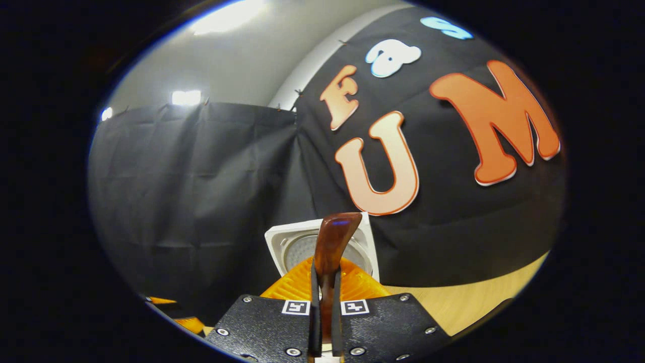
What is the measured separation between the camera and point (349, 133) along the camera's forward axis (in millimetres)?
538

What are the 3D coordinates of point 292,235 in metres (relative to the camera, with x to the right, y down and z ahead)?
(-0.061, 0.111, 0.295)

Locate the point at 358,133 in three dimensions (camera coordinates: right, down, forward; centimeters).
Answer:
(11.3, -19.7, 50.4)

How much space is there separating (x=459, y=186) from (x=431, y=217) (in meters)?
0.114

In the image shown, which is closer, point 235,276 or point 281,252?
point 281,252

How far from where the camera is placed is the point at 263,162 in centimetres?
83.9

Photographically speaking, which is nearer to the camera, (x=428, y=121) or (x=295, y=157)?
(x=428, y=121)

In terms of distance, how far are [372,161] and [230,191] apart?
0.673 metres

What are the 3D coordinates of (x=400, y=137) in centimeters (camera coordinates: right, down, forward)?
(20.0, -14.2, 36.8)

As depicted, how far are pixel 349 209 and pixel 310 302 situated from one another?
51.0 centimetres

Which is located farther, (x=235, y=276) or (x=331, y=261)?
(x=235, y=276)

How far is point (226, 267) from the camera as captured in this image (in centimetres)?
62.6

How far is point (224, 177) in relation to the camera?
0.712 metres

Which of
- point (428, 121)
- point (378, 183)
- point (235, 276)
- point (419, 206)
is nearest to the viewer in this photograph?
point (428, 121)

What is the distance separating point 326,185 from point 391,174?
1.069 feet

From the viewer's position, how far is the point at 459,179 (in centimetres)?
26.3

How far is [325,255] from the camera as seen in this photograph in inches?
3.83

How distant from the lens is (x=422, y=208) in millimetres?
346

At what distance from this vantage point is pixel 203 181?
25.69 inches

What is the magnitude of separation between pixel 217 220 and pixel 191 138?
1.814 feet

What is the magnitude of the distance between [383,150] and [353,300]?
430 millimetres

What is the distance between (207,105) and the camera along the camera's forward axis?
2.365 feet

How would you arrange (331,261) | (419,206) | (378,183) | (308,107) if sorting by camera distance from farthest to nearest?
(308,107), (378,183), (419,206), (331,261)
